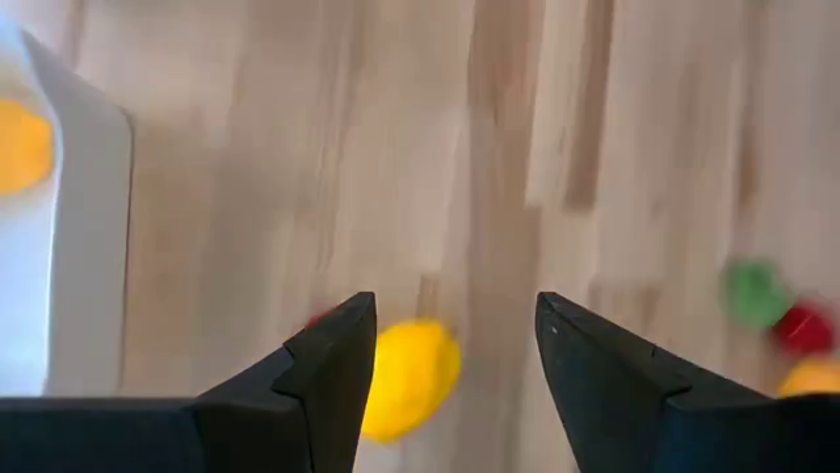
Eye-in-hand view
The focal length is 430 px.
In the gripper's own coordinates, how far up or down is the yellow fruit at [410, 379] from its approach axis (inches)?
Shift 2.8 inches down.
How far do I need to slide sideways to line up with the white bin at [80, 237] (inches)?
It comes to 6.6 inches to the left.
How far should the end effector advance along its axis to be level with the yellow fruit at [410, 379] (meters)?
Something like 0.067 meters.
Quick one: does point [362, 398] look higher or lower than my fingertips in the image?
In the image, point [362, 398] appears lower than the fingertips.
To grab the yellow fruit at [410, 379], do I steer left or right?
Left.
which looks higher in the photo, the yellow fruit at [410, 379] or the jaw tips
In the photo, the jaw tips appear higher than the yellow fruit at [410, 379].
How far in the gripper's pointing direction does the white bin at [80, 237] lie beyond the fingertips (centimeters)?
8.6 centimeters from the fingertips.
